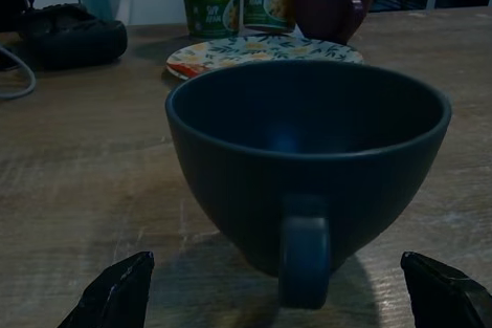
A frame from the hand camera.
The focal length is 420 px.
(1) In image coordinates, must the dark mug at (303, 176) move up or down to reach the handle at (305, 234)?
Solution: Down.
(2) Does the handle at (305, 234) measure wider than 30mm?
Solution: No.
